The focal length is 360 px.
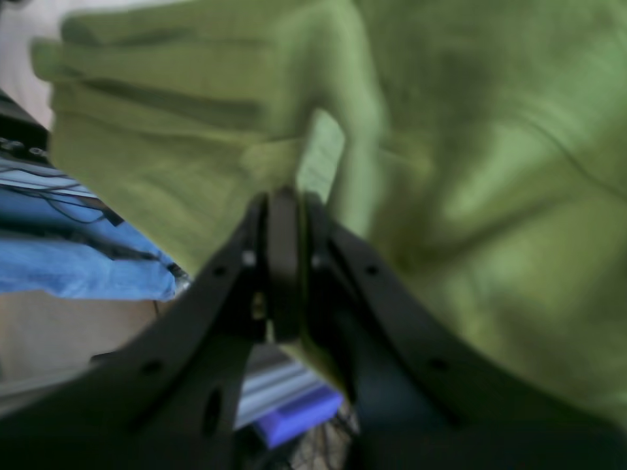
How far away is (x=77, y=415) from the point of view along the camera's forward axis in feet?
0.16

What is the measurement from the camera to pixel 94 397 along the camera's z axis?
5.1cm

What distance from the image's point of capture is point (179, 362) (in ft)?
0.19

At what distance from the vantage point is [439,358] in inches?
2.36

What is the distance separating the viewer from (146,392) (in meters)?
0.05

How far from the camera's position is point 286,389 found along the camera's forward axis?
35.4 cm

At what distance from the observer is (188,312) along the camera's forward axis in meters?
0.07

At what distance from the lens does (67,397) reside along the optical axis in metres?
0.05

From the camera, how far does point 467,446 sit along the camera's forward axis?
0.04 metres
